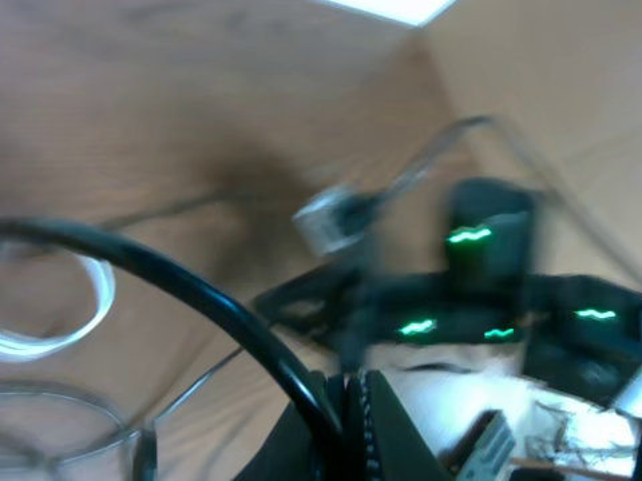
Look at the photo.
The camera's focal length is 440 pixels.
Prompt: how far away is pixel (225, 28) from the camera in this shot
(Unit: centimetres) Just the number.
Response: 57.1

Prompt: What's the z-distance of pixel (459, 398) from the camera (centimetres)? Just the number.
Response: 63.2

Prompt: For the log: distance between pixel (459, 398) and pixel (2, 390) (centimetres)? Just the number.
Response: 55.0

